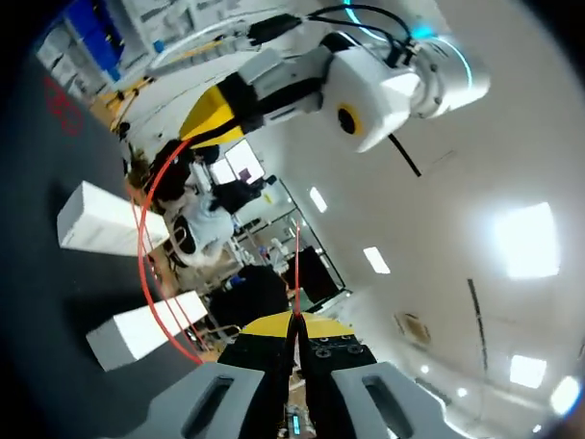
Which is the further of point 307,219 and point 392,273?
point 307,219

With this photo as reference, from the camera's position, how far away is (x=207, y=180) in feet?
7.431

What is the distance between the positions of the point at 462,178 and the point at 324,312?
13.578 ft

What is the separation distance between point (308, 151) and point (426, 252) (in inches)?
117.78

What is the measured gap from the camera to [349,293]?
17.361 feet

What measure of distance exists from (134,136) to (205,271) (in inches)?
80.79

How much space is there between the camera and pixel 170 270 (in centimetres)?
185.0

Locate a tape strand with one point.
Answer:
(297, 275)

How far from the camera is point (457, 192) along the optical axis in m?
1.349

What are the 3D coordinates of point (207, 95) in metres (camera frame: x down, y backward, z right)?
(-0.092, -0.121, -0.064)

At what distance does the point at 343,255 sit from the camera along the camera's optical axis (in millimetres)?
5225

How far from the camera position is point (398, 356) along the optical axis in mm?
3963

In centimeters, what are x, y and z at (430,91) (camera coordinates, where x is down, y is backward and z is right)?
(-12.2, -12.9, 12.8)

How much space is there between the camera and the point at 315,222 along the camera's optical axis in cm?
588.6

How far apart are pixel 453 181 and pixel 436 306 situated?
2003 mm

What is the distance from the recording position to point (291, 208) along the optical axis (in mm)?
6094

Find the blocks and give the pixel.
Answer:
(104, 217)

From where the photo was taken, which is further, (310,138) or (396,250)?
(310,138)

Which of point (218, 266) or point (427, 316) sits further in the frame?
point (427, 316)
